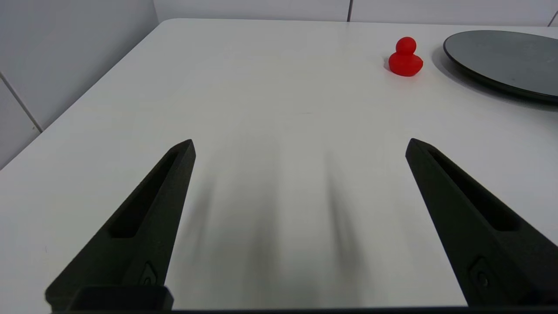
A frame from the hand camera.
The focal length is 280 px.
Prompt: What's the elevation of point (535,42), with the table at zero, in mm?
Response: 20 mm

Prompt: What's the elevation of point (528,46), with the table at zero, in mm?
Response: 16 mm

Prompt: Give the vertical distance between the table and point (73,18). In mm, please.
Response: 72 mm

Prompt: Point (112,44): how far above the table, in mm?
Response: 16 mm

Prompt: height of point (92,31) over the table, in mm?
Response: 48 mm

